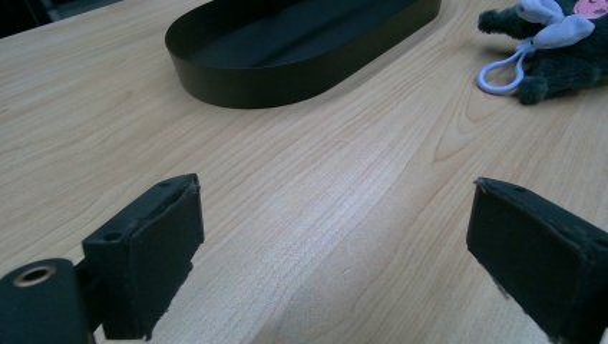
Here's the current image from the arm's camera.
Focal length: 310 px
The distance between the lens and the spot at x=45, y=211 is 16.5 centimetres.
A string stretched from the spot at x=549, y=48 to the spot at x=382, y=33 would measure 11.5 centimetres.
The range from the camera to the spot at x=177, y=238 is 7.7 centimetres.
